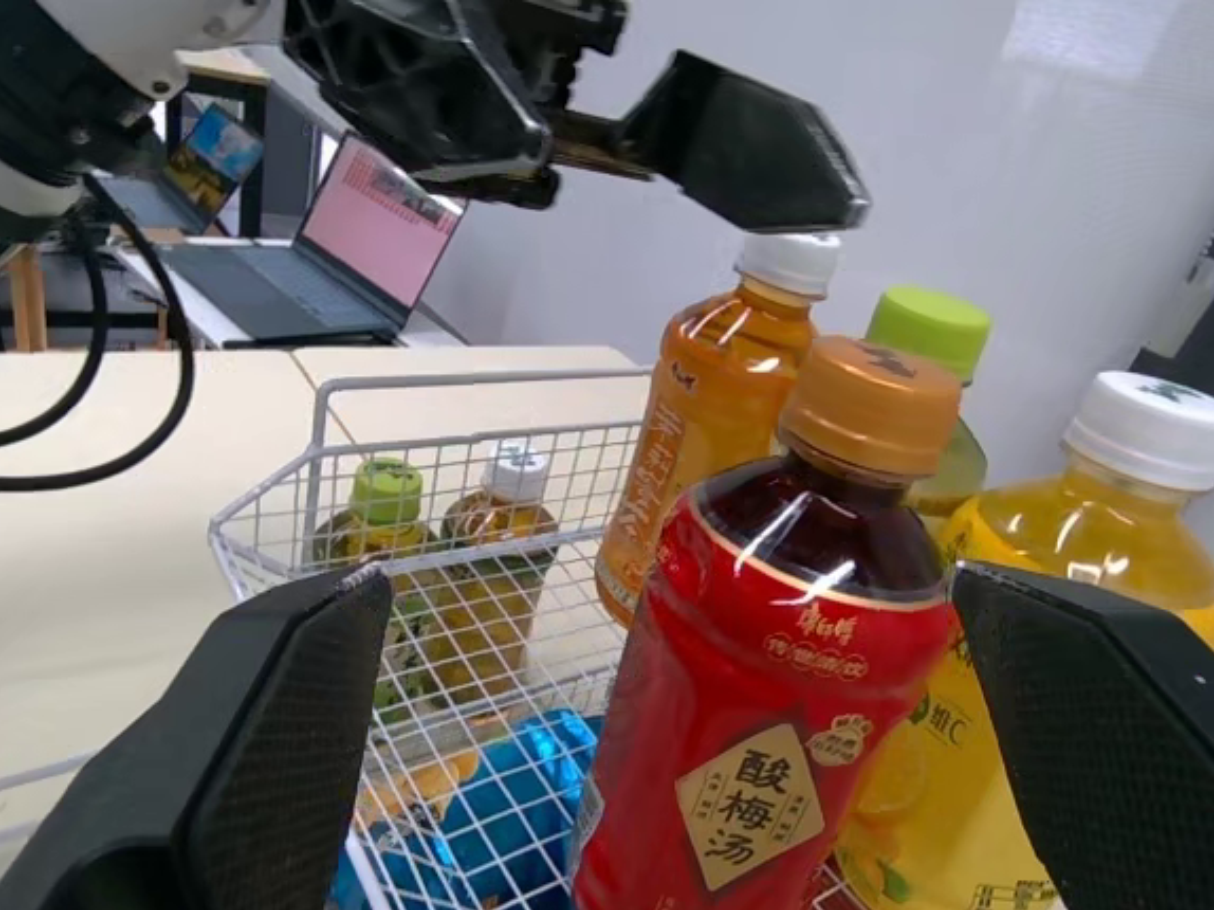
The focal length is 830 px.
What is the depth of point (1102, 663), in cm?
7.3
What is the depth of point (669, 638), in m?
0.162
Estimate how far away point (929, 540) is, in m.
0.154
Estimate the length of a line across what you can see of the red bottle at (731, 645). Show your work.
Real size ≈ 5.3 cm
Opposite edges: (642, 598), (889, 728)
Size in the image = √((889 − 642)² + (728 − 598)²) = 279 px
